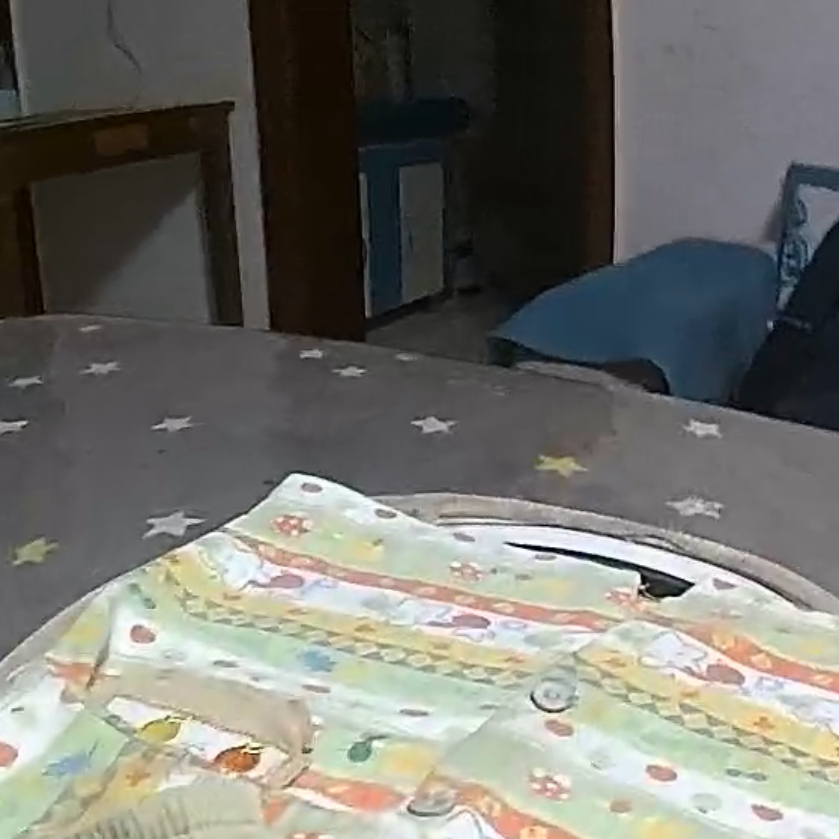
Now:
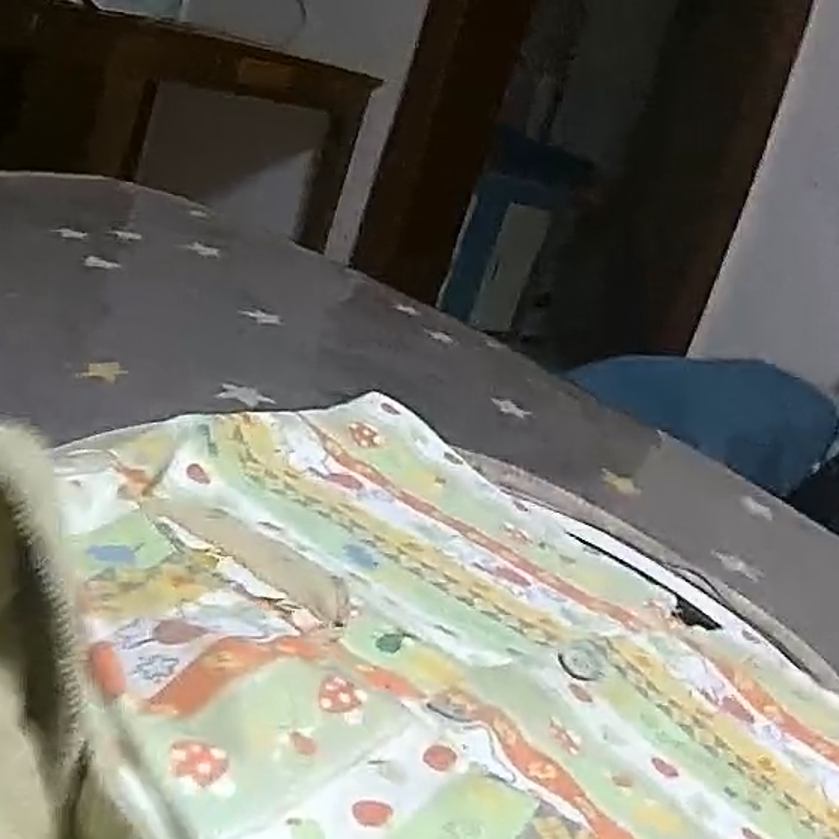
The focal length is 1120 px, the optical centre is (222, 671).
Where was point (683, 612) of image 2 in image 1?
[649, 586]
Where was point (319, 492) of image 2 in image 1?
[263, 605]
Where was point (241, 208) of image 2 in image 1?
[150, 265]
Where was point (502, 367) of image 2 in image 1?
[420, 379]
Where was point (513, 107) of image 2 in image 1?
[369, 76]
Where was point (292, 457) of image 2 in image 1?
[228, 578]
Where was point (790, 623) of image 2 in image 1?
[761, 550]
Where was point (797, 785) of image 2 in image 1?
[801, 733]
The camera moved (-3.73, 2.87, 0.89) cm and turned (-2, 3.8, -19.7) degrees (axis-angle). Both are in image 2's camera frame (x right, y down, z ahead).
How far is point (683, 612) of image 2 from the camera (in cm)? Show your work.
In image 1: (649, 586)
Lens distortion: too large to triangulate
Depth by eye ~ 40.8 cm
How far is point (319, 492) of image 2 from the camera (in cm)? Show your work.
In image 1: (263, 605)
Lens distortion: small
With the camera's turn undone = (263, 605) rotated by (2, -3.8, 19.7) degrees = (217, 572)
Parallax in x = 217 - 319 = -102 px
Pixels from centre = 217 - 222 = -5 px
Depth = (focal length * move right - pixels from centre * move ahead) / parallax = (1120 * (-3.73) - (-5) * 0.89) / (-102) = (-4177.6 - (-4.45)) / (-102) = -4173.15 / (-102) = 40.9 cm
